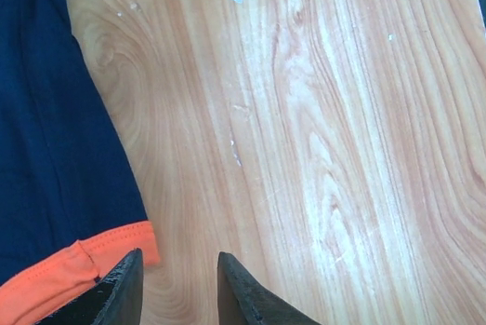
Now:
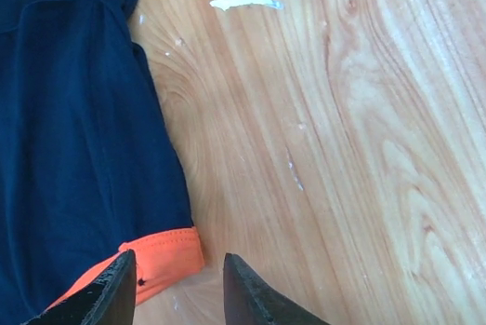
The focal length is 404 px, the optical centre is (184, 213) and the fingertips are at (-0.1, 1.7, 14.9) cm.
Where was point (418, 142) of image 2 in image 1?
[335, 138]
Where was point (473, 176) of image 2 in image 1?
[368, 169]
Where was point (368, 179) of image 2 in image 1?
[295, 162]
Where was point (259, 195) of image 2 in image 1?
[200, 166]
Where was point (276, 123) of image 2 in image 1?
[223, 103]
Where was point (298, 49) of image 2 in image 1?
[251, 43]
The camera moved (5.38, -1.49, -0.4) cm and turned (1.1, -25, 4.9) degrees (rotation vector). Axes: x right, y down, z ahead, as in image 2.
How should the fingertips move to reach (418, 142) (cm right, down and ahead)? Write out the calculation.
Same point in image 1: (335, 138)
Lens distortion: small
With the camera's turn undone = (335, 138) rotated by (-1.1, 25, -4.9) degrees = (583, 97)
Shift in x = 583 − 418 = 165 px
Pixels from centre = 583 − 184 = 399 px
Depth = (focal length × move right − pixels from centre × move ahead) ÷ shift = (404 × 5.38 − 399 × (-0.4)) ÷ 165 = (2173.52 − (-159.6)) ÷ 165 = 2333.12 ÷ 165 = 14.1 cm
Right of the camera = (x − centre x) × depth ÷ focal length = (418 − 184) × 14.1 ÷ 404 = 8.2 cm
Down from the camera = (y − centre y) × depth ÷ focal length = (142 − 213) × 14.1 ÷ 404 = -2.5 cm
From the fingertips = (right, down, depth) − fingertips = (8.2, -2.5, 14.1) − (-0.1, 1.7, 14.9) = (8.3, -4.2, -0.8) cm
Between the fingers? no
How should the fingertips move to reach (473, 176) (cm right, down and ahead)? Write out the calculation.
Same point in image 1: (368, 169)
Lens distortion: small
With the camera's turn undone = (368, 169) rotated by (-1.1, 25, -4.9) degrees = (648, 130)
Shift in x = 648 − 473 = 175 px
Pixels from centre = 648 − 184 = 464 px
Depth = (focal length × move right − pixels from centre × move ahead) ÷ shift = (404 × 5.38 − 464 × (-0.4)) ÷ 175 = (2173.52 − (-185.6)) ÷ 175 = 2359.12 ÷ 175 = 13.5 cm
Right of the camera ≈ 9.8 cm
Down from the camera ≈ -1.3 cm
From the fingertips = (right, down, depth) − fingertips = (9.8, -1.3, 13.5) − (-0.1, 1.7, 14.9) = (9.9, -3.0, -1.4) cm
Between the fingers? no
